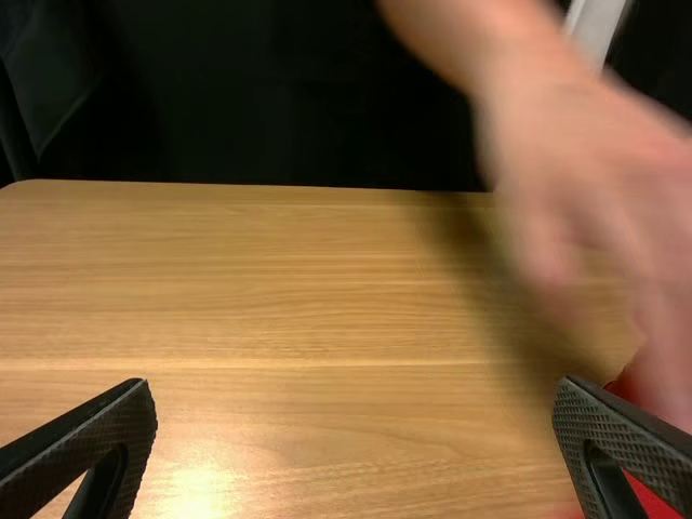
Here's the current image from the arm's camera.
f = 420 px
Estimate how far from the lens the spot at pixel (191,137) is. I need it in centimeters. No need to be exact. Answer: 62
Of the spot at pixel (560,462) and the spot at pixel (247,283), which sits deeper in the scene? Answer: spot at pixel (247,283)
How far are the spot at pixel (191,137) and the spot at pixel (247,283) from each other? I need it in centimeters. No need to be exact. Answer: 33
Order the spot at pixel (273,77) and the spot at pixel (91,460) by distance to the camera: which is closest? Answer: spot at pixel (91,460)
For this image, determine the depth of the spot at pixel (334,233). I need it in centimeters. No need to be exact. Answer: 50
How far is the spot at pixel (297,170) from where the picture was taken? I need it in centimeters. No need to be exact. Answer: 65
